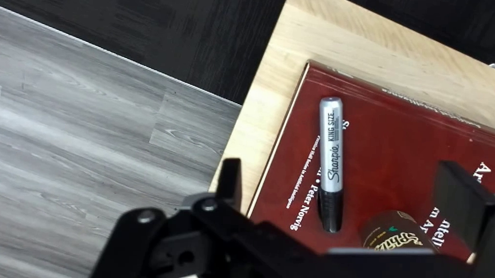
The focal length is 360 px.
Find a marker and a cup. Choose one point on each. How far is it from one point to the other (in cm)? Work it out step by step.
Marker: pixel (331, 146), depth ≈ 33.1 cm
Cup: pixel (389, 235), depth ≈ 33.5 cm
Difference across the image ≈ 10.0 cm
Depth difference = 33.5 - 33.1 = 0.4 cm
Distance = √(difference across the image² + depth difference²) = √(10.0² + 0.4²) = 10.0 cm
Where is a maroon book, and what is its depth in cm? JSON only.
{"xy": [391, 144], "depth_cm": 34.9}
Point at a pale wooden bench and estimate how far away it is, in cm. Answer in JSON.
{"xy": [362, 31], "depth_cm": 35.1}
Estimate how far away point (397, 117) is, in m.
0.338
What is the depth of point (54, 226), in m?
1.505
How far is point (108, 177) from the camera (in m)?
1.419
